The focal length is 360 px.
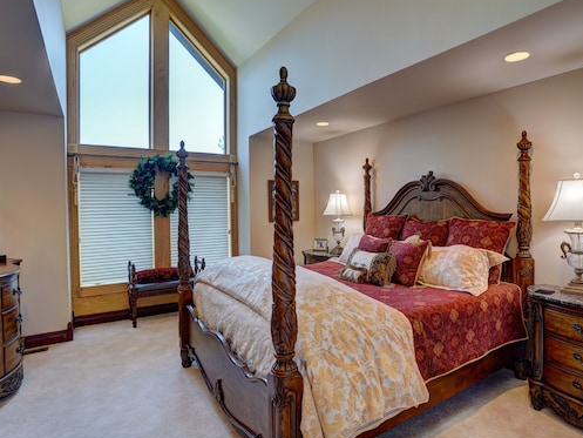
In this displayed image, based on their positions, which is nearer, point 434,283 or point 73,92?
point 434,283

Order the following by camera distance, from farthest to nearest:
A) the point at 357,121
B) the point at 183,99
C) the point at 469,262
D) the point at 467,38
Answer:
1. the point at 183,99
2. the point at 357,121
3. the point at 469,262
4. the point at 467,38

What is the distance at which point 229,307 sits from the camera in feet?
8.18

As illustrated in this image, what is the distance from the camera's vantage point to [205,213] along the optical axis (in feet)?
17.6

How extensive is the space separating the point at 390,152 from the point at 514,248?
1.76 metres

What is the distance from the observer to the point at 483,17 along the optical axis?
80.7 inches

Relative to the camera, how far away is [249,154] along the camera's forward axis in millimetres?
5103

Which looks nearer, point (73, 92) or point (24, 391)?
point (24, 391)

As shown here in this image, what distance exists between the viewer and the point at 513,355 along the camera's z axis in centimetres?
283

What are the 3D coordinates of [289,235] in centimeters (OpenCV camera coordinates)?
(-1, 7, 161)

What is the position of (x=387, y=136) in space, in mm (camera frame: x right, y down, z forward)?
(1162, -987, 4190)

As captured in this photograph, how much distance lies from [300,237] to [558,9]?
4.20 metres

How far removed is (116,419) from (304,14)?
13.0 ft

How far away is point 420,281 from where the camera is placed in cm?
283

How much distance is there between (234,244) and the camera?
553cm

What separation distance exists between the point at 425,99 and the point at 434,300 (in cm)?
195

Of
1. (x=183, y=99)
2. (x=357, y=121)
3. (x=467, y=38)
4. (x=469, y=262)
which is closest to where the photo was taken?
(x=467, y=38)

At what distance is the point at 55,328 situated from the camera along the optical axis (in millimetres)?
4021

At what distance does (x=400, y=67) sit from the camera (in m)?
2.62

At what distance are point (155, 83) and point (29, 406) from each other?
3912 mm

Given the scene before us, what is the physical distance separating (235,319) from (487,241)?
2.14m

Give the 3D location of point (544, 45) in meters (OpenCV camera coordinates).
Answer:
(1.64, -1.13, 2.17)

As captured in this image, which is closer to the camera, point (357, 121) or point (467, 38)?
point (467, 38)
